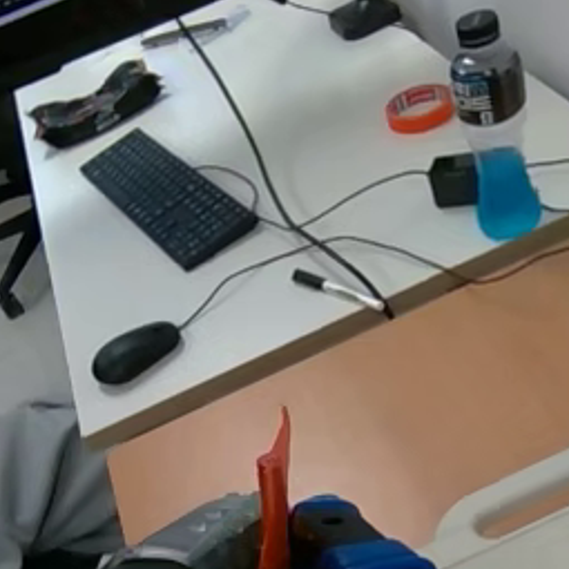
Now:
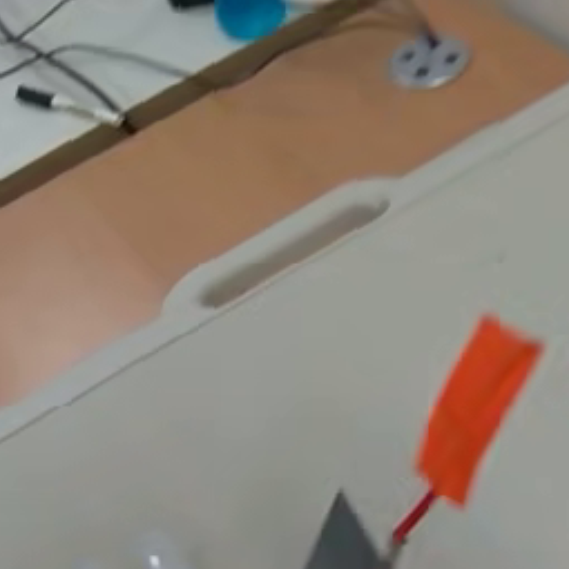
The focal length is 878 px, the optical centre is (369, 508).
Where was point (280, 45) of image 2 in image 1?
[533, 247]
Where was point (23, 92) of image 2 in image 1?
[298, 274]
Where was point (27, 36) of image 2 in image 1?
[307, 226]
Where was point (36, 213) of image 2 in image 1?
[300, 384]
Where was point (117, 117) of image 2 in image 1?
[379, 302]
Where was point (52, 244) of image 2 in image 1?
[311, 415]
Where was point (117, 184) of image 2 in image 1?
[374, 364]
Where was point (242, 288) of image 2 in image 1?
[514, 520]
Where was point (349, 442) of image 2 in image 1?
out of view
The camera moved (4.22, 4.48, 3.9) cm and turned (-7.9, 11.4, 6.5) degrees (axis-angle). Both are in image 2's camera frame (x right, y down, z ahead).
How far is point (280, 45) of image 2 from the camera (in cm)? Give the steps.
In image 1: (533, 247)
Lens distortion: too large to triangulate
Depth by eye ≈ 87.1 cm
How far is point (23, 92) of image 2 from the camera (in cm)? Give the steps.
In image 1: (298, 274)
Lens distortion: too large to triangulate
Depth by eye ≈ 87.7 cm
